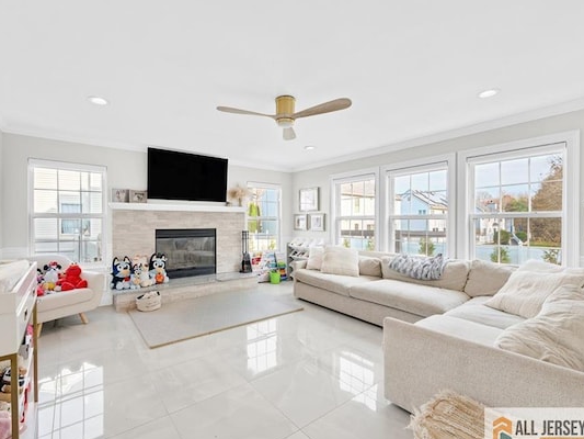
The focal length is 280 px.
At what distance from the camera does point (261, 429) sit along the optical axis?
64.8 inches

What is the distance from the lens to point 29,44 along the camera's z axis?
69.5 inches

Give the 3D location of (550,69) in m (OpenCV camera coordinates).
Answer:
(1.98, -1.15, 2.33)

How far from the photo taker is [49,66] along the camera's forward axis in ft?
6.66

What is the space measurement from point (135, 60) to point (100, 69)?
13.8 inches

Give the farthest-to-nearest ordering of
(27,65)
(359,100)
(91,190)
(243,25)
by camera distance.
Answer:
(91,190) → (359,100) → (27,65) → (243,25)

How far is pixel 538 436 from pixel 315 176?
4.85 m

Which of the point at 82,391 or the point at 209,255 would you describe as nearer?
the point at 82,391

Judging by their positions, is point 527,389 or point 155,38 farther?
point 155,38

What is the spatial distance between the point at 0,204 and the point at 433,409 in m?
4.72

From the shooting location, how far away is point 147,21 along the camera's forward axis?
1597 mm

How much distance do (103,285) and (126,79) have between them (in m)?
2.34

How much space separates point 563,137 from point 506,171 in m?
0.58

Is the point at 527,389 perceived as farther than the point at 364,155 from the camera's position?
No

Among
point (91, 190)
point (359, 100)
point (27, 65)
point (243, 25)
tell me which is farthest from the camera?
point (91, 190)

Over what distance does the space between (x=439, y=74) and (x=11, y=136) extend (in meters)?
4.77

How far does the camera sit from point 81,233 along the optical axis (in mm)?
3844

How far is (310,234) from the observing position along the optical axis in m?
5.80

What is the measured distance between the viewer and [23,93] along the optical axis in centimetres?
248

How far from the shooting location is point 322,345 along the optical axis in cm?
280

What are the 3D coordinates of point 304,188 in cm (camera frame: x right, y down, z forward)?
(22, -65, 595)

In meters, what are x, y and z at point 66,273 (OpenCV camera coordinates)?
(-2.69, 0.64, 3.18)

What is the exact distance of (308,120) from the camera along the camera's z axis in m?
3.30
